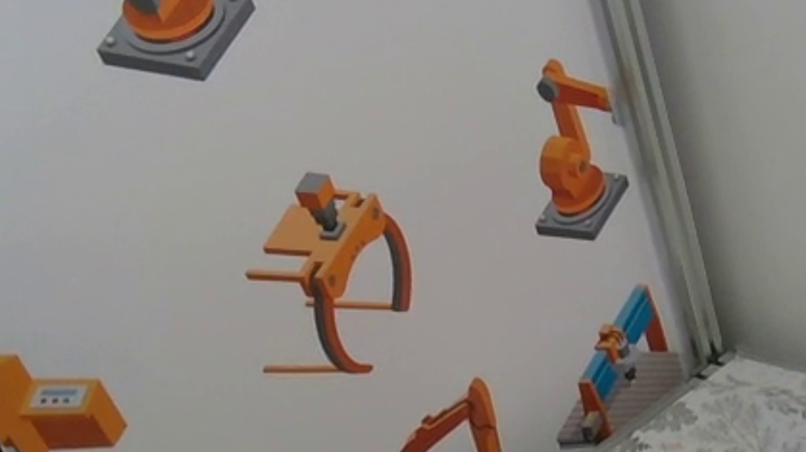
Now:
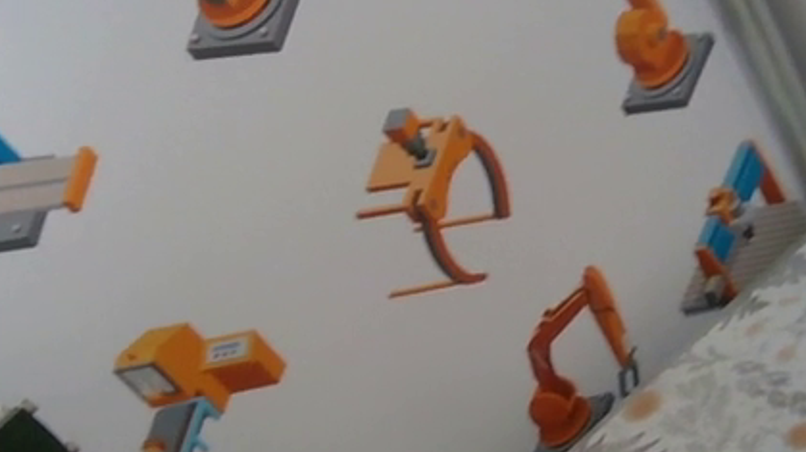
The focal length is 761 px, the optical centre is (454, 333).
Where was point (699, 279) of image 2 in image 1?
[578, 412]
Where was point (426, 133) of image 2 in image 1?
[339, 205]
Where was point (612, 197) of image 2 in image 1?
[511, 312]
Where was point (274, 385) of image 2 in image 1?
[106, 448]
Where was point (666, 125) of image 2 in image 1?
[572, 254]
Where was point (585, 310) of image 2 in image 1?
[465, 424]
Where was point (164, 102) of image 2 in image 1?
[55, 100]
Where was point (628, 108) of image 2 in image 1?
[540, 229]
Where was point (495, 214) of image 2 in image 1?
[393, 305]
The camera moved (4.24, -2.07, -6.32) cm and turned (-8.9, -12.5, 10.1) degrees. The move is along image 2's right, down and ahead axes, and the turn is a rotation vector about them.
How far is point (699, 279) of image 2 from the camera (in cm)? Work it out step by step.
Same point in image 1: (578, 412)
Lens distortion: small
Without the rotation = (578, 412) rotated by (8.9, 12.5, -10.1) degrees = (759, 255)
Shift in x = 759 − 699 = 60 px
Pixels from centre = 759 − 454 = 305 px
Depth = (focal length × move right − pixels from centre × move ahead) ÷ shift = (761 × 4.24 − 305 × (-6.32)) ÷ 60 = (3226.64 − (-1927.6)) ÷ 60 = 5154.24 ÷ 60 = 85.9 cm
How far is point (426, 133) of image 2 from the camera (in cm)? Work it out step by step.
Same point in image 1: (339, 205)
Lens distortion: small
Without the rotation = (339, 205) rotated by (8.9, 12.5, -10.1) degrees = (472, 90)
Shift in x = 472 − 426 = 46 px
Pixels from centre = 472 − 454 = 18 px
Depth = (focal length × move right − pixels from centre × move ahead) ÷ shift = (761 × 4.24 − 18 × (-6.32)) ÷ 46 = (3226.64 − (-113.76)) ÷ 46 = 3340.4 ÷ 46 = 72.6 cm
